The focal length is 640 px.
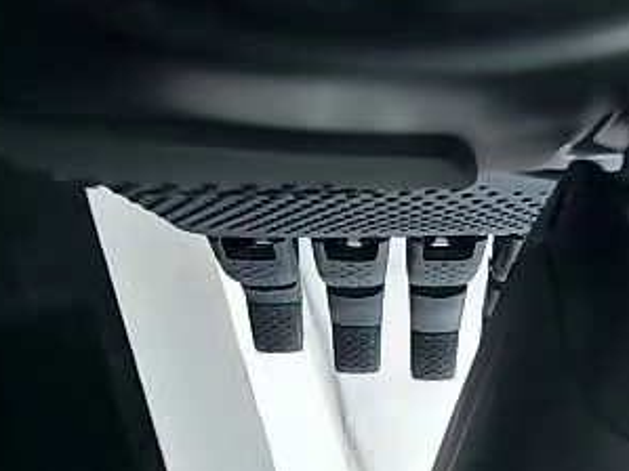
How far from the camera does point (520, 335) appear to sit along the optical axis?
0.067 meters

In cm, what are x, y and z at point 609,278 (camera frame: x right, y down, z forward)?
(2.9, 0.4, 5.8)

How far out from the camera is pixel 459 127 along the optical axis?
0.201 ft

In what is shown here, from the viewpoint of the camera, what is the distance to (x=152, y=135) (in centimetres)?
6.4

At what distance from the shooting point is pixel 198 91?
0.061 meters

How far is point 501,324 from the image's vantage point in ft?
0.234

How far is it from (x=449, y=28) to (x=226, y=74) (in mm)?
19

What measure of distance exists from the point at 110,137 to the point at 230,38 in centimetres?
1.6

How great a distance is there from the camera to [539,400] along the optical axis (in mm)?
65

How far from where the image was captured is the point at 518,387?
0.219 feet

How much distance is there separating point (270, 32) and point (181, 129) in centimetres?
1.3

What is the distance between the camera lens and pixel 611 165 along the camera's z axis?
0.201 feet

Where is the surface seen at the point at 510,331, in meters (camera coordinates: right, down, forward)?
(0.022, 0.011, 0.069)

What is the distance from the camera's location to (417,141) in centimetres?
6.3

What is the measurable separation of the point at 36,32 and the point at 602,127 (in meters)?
0.048

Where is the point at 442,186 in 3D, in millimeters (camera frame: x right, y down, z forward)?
(13, -5, 67)
